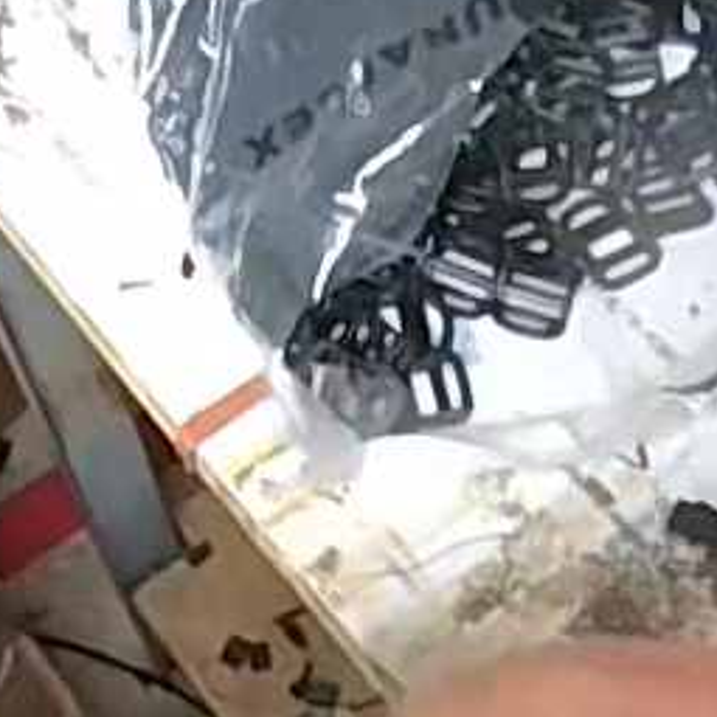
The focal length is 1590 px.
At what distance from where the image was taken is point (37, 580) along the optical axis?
1.30 meters

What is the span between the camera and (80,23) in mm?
613

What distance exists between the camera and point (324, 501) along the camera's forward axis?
514mm

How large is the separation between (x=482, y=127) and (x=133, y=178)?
0.13 metres

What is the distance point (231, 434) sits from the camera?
52.4cm

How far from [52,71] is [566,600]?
0.28 meters

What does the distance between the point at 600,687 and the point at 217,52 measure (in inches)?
11.46

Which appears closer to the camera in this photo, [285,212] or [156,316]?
[285,212]

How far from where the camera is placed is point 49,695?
85.9 centimetres

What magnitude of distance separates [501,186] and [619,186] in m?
0.04

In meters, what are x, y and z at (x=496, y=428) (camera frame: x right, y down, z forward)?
(0.045, 0.023, 0.522)

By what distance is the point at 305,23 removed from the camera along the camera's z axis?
582mm

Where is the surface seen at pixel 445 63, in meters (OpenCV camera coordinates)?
(0.027, -0.092, 0.495)

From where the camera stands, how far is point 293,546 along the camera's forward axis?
50.7 cm

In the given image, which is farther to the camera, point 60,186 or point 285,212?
point 60,186

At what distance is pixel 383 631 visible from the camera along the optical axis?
0.49 m

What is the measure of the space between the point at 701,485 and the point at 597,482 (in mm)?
34

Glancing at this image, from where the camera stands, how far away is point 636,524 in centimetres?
50.6

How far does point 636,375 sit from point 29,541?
0.87 metres

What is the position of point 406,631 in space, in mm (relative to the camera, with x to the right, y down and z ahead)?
(15, 83, 491)

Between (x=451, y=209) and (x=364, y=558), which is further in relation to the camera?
(x=451, y=209)
